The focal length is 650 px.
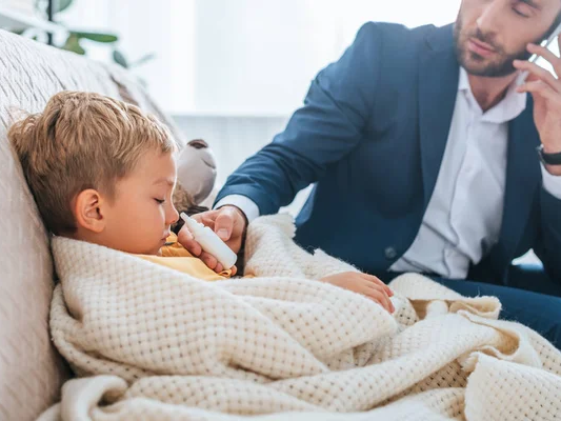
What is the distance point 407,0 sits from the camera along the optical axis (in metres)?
2.33

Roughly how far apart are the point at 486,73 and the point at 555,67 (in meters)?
0.13

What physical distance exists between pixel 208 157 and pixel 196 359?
61 centimetres

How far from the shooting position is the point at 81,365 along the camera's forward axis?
0.66 m

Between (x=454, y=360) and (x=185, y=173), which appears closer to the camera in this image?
(x=454, y=360)

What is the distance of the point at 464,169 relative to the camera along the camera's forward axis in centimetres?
134

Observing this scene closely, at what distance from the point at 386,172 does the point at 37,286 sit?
80 centimetres

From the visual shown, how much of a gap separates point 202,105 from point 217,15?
36cm

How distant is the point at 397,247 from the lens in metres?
1.30

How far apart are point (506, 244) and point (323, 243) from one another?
0.38 metres

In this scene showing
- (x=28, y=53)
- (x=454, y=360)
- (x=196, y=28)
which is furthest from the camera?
(x=196, y=28)

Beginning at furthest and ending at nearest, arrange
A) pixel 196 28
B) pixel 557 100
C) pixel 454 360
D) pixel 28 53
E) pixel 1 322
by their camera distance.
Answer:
pixel 196 28 → pixel 557 100 → pixel 28 53 → pixel 454 360 → pixel 1 322

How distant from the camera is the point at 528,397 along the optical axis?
73 cm

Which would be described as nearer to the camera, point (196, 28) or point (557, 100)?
point (557, 100)

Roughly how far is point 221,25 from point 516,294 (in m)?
1.80

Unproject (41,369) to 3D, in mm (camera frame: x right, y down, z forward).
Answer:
(-239, 159, 651)

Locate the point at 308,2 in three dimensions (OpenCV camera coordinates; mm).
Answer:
(109, -800, 2487)

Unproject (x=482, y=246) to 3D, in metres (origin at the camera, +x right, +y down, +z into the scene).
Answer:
(0.43, 0.08, 1.38)

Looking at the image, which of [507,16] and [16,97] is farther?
[507,16]

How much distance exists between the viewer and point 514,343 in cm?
84

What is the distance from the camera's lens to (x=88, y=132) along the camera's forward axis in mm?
795

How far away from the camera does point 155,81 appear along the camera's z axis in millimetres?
2690

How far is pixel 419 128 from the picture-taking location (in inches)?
51.5
